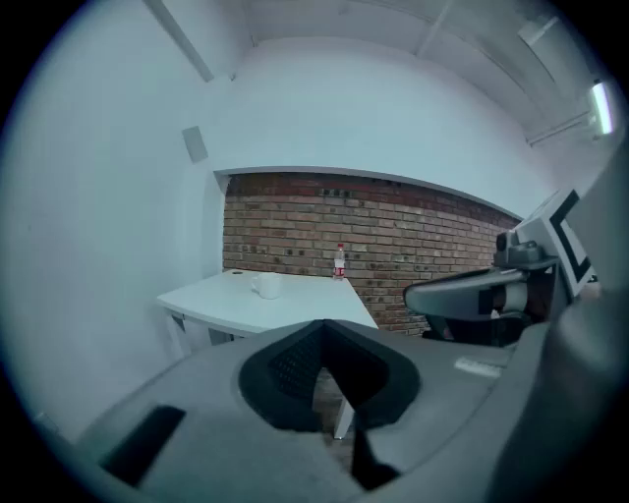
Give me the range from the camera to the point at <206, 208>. ~0.789 m.
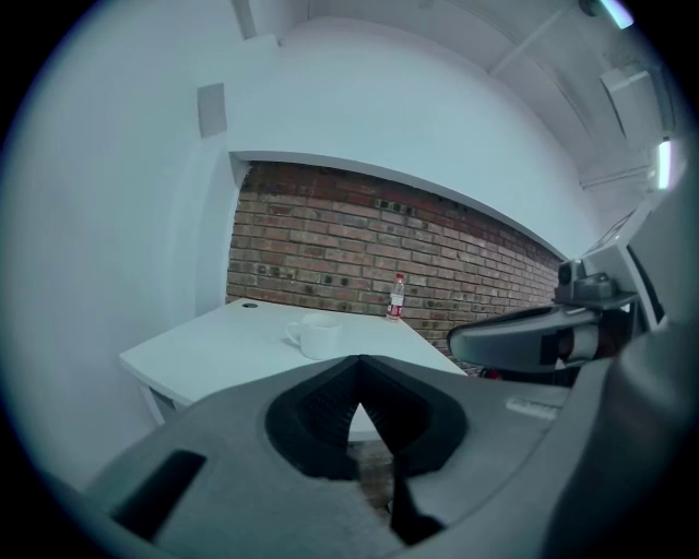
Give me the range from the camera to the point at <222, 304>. ~0.680 m.
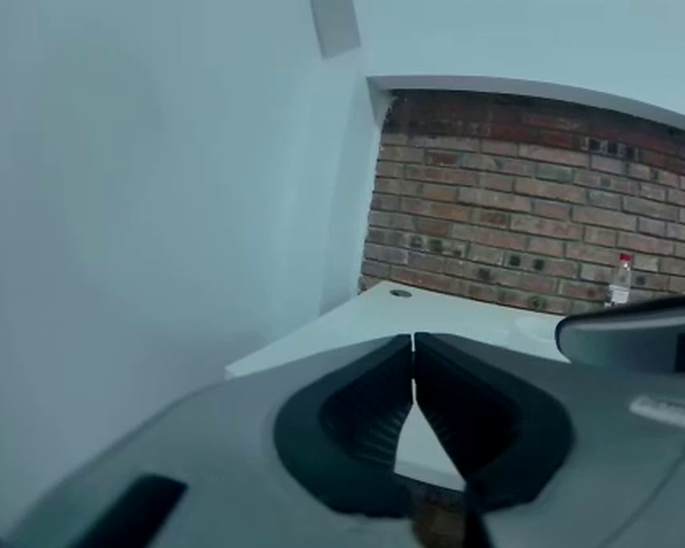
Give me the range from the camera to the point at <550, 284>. ~0.570 m.
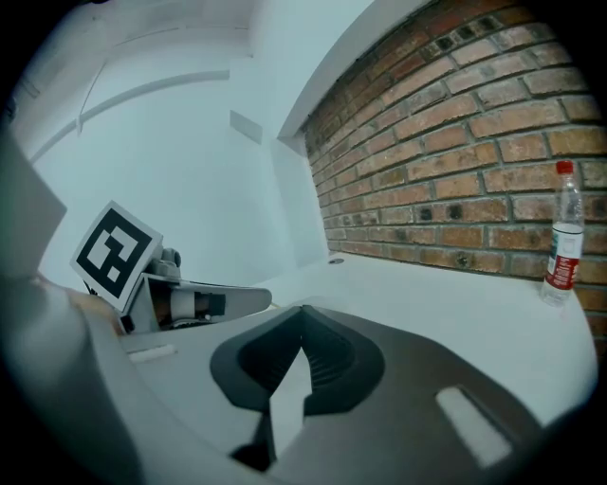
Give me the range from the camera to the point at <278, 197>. ~0.692 m.
